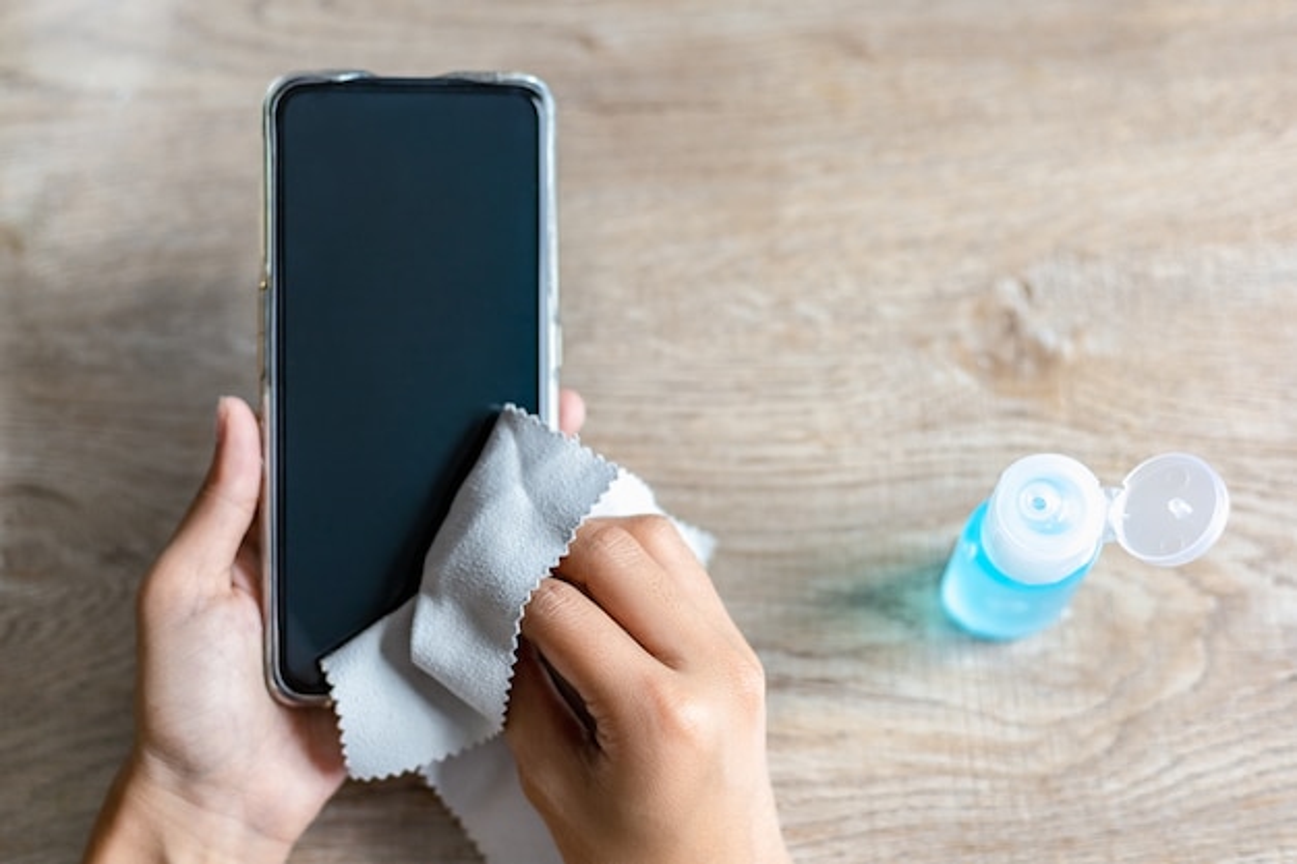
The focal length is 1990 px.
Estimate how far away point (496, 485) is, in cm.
49.1
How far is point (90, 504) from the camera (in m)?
0.554
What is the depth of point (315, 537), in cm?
50.6
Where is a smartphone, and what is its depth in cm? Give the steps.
Pixel: (392, 328)
Edge pixels: (311, 701), (442, 79)
Size in the image = sqrt((442 - 311)^2 + (701 - 79)^2) = 636 px
Actual size: about 16.3 cm
Depth = focal length * actual size / size in the image = 1990 * 16.3 / 636 = 51.0 cm
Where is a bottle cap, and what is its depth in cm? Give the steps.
Pixel: (1169, 510)
Edge pixels: (1115, 537), (1223, 481)
Size in the image = sqrt((1223 - 1115)^2 + (537 - 481)^2) = 122 px
Actual size: about 3.0 cm
Depth = focal length * actual size / size in the image = 1990 * 3.0 / 122 = 48.9 cm
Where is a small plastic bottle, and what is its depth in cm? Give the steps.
Pixel: (1072, 535)
Edge pixels: (941, 587), (1219, 477)
Size in the image = sqrt((1219 - 941)^2 + (587 - 477)^2) = 299 px
Actual size: about 7.3 cm
Depth = focal length * actual size / size in the image = 1990 * 7.3 / 299 = 48.6 cm
